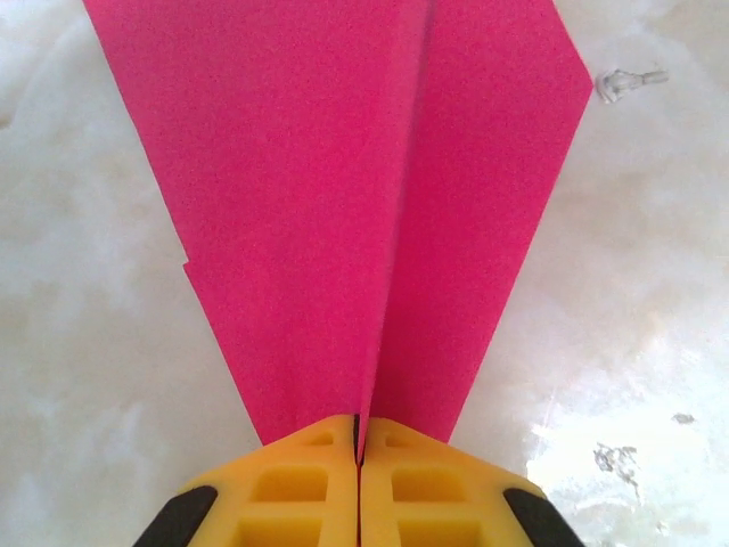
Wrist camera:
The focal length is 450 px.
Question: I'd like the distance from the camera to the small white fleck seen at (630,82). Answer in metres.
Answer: roughly 0.092 meters

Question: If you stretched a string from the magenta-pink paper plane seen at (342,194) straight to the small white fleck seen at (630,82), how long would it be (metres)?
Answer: roughly 0.065 meters

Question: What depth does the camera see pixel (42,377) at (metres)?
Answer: roughly 0.103 meters

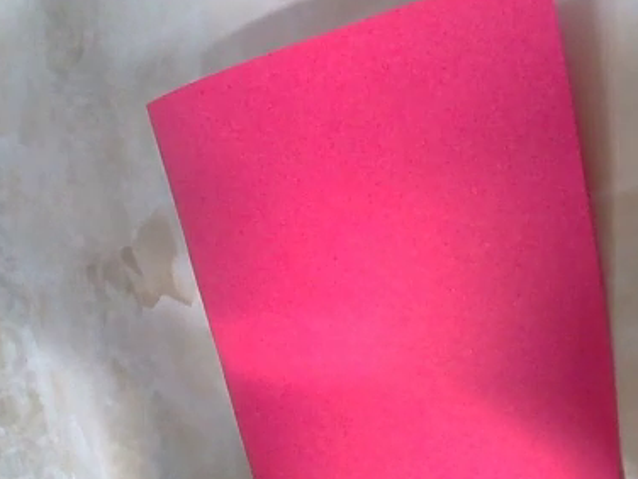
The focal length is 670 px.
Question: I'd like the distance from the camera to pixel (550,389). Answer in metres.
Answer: roughly 0.097 meters

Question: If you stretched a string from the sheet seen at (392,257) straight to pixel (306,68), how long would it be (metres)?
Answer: roughly 0.038 meters

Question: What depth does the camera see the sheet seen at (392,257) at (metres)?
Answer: roughly 0.115 meters

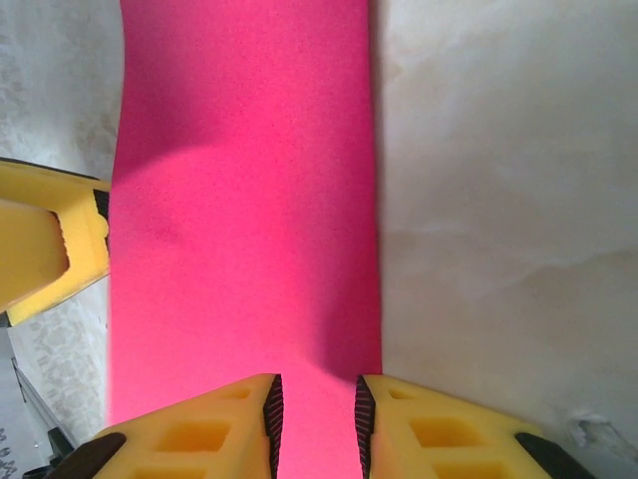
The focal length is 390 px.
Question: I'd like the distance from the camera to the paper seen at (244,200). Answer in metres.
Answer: roughly 0.101 meters

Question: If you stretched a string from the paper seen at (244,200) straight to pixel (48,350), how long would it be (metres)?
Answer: roughly 0.371 meters

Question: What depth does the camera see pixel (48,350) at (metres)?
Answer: roughly 0.365 meters

